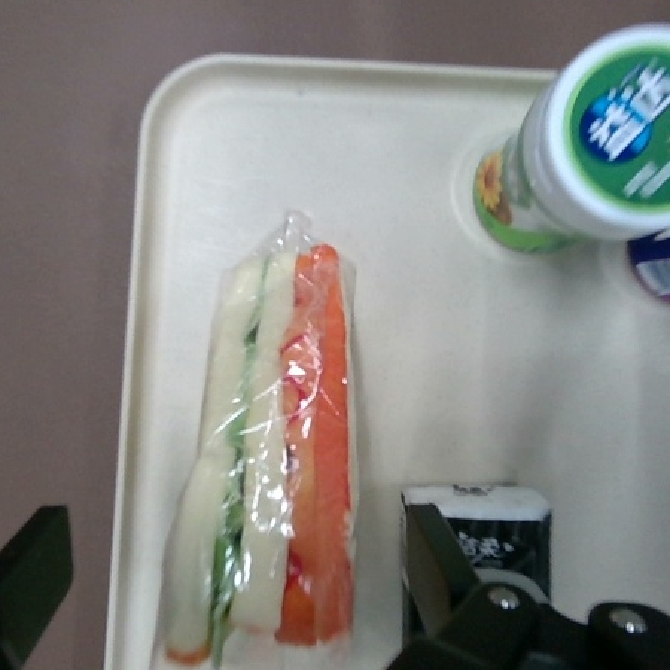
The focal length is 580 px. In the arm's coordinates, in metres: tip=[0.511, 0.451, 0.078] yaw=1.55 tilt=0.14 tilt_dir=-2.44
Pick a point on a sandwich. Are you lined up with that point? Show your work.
Sandwich: at (270, 454)
Spot straight below the gripper: (245, 509)
Offset right in the image ≈ 0.006 m
Offset up in the image ≈ 0.012 m
Image right, in the arm's axes = (cos(yaw), sin(yaw)) = (cos(1.55), sin(1.55)) = (0.021, 1.000)
Image up, in the arm's axes = (-sin(yaw), cos(yaw)) = (-1.000, 0.021)
Move = offset right × image right + offset up × image up = 0.006 × (0.021, 1.000) + 0.012 × (-1.000, 0.021) = (-0.012, 0.006) m
Target = tip + move = (0.511, 0.451) + (-0.012, 0.006) = (0.499, 0.457) m
Length of the move = √((-0.012)² + 0.006²) = 0.013 m
Lined up (within 0.02 m)? 0.013 < 0.02, so yes
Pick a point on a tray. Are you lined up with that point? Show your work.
Tray: at (170, 255)
Spot straight below the gripper: (245, 509)
Offset right in the image ≈ -0.044 m
Offset up in the image ≈ 0.077 m
Image right, in the arm's axes = (cos(yaw), sin(yaw)) = (cos(1.55), sin(1.55)) = (0.021, 1.000)
Image up, in the arm's axes = (-sin(yaw), cos(yaw)) = (-1.000, 0.021)
Move = offset right × image right + offset up × image up = -0.044 × (0.021, 1.000) + 0.077 × (-1.000, 0.021) = (-0.078, -0.042) m
Target = tip + move = (0.511, 0.451) + (-0.078, -0.042) = (0.433, 0.409) m
Length of the move = √((-0.078)² + (-0.042)²) = 0.089 m
Lined up (within 0.02 m)? 0.089 ≥ 0.02, so no
